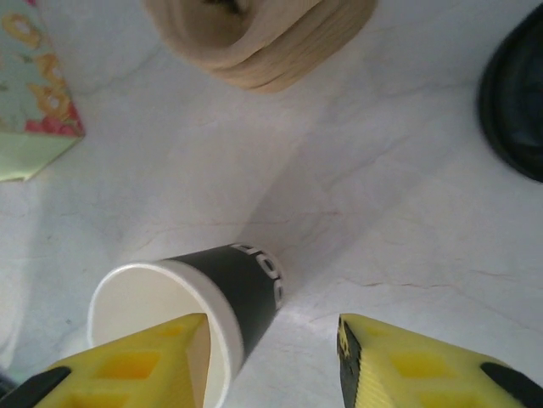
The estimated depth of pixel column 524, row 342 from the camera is 7.5 in.
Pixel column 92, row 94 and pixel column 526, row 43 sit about 12.9 in from each other.
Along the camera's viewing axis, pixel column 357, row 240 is 8.9 in out.
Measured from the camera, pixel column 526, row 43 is 5.9 in away.
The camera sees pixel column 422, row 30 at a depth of 7.8 in.
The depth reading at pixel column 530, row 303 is 7.4 in.
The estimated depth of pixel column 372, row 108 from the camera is 8.4 in.
